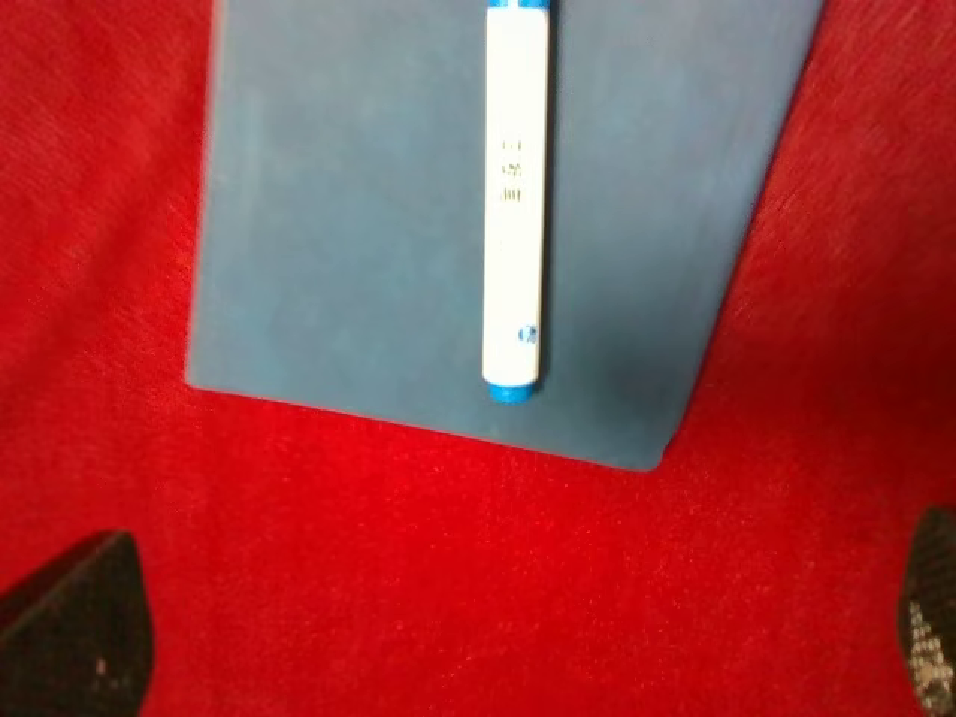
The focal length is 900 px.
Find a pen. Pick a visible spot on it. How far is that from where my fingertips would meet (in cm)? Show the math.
Where the fingertips would meet: at (511, 585), depth ≈ 12.4 cm
Pen: at (517, 208), depth ≈ 24.7 cm
Ahead = object depth - fingertip depth = 24.7 - 12.4 = 12.3 cm
Right of the fingertips ≈ 0.5 cm
Down from the fingertips ≈ -7.3 cm
Total distance = √(ahead² + right² + down²) = √(12.3² + 0.5² + (-7.3)²) = 14.3 cm
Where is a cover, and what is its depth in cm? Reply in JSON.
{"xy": [329, 223], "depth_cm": 26.0}
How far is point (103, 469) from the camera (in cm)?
30.9
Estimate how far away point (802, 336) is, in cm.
29.0
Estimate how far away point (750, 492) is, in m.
0.311
